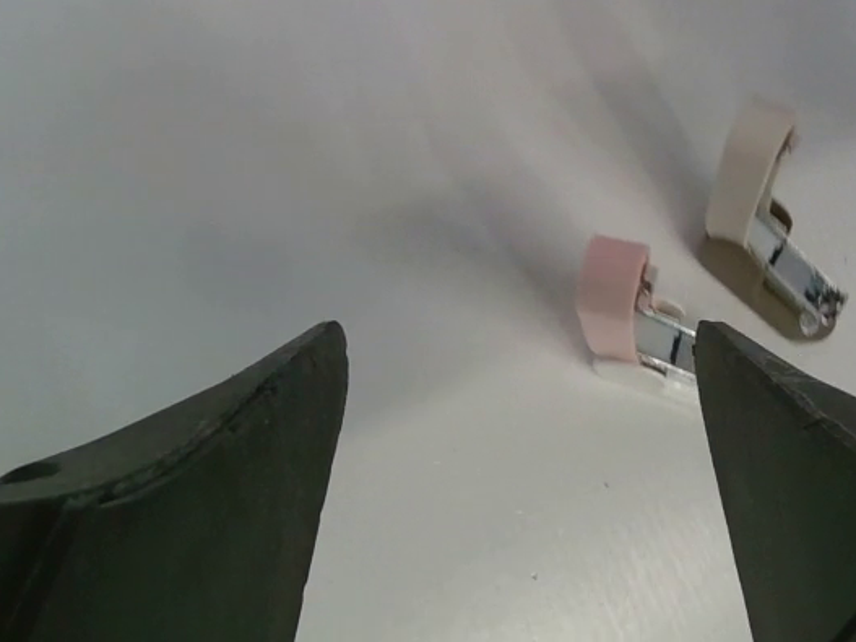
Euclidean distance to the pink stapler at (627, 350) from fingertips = 0.077 m
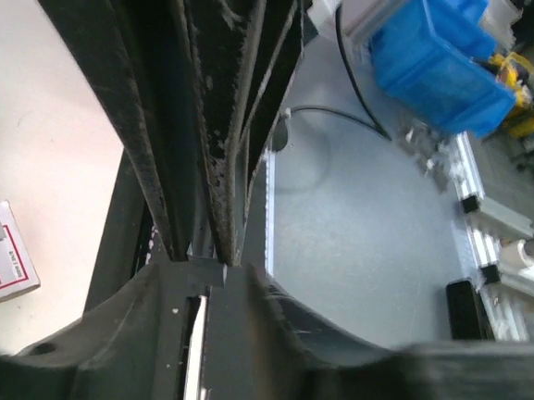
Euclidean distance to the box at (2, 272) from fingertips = 0.178 m
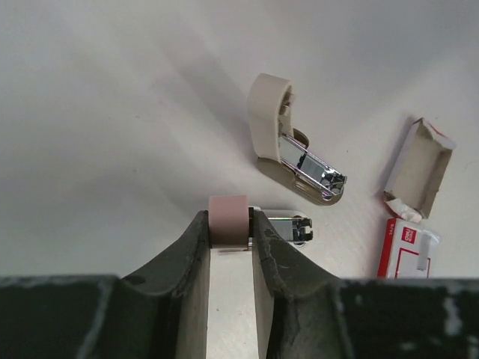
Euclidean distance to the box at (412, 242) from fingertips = 0.148 m
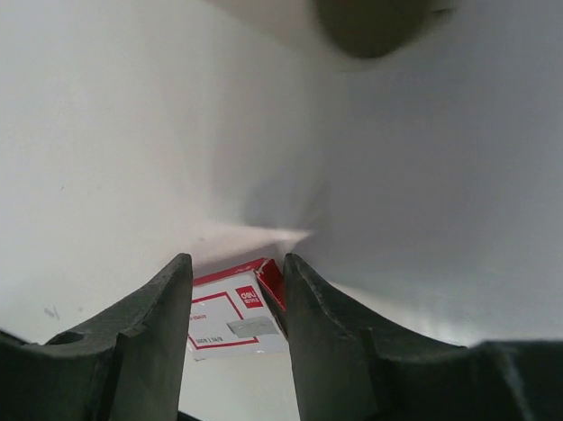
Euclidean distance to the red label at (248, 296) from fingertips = 0.016 m
